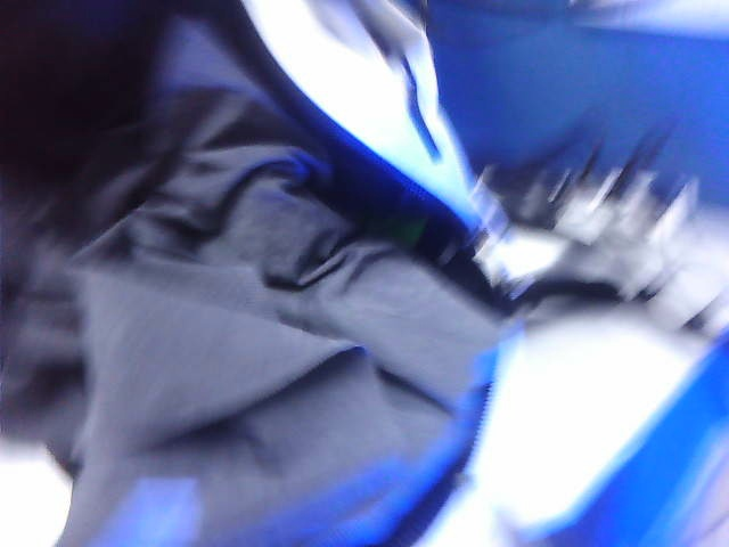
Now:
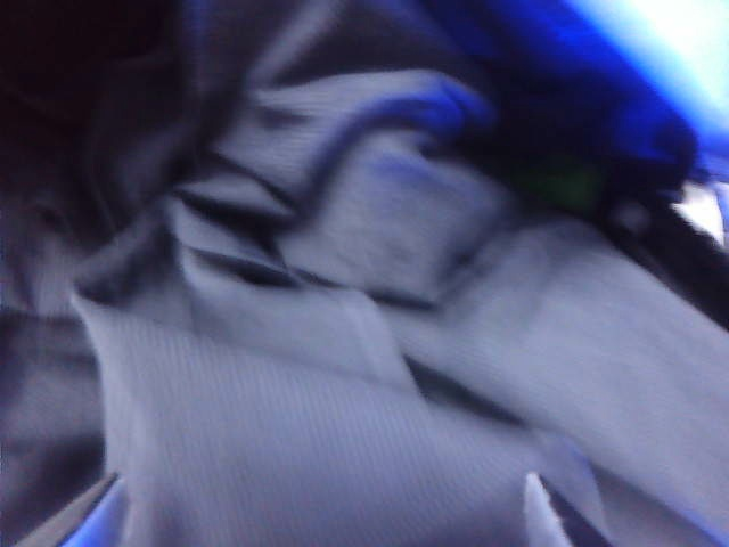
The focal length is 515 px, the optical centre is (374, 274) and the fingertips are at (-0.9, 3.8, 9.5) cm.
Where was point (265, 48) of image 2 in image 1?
[197, 128]
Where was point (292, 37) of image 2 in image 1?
[213, 123]
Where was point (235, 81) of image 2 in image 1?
[177, 147]
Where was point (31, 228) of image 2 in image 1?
[29, 235]
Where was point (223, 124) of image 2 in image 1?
[168, 173]
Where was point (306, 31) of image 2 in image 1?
[223, 120]
